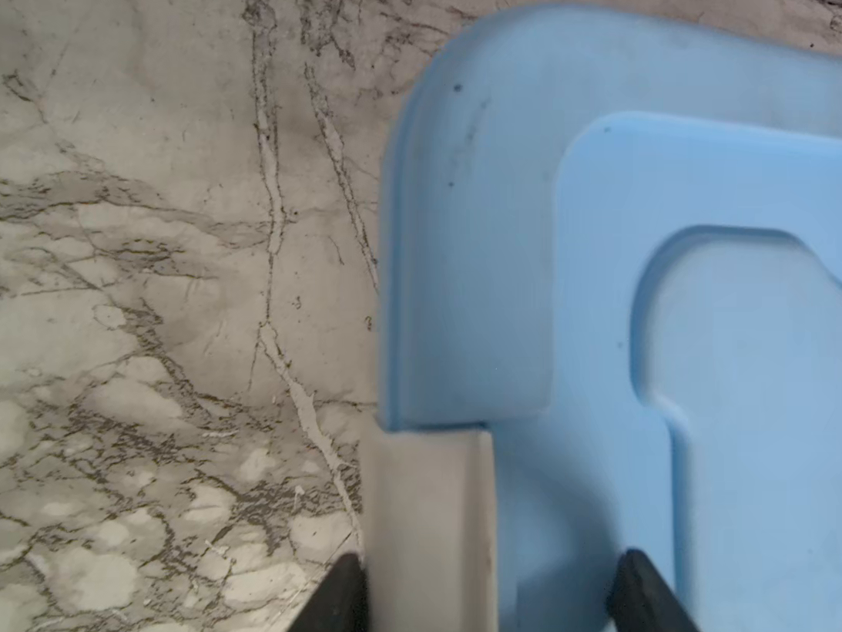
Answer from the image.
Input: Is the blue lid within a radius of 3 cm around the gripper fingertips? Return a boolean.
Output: false
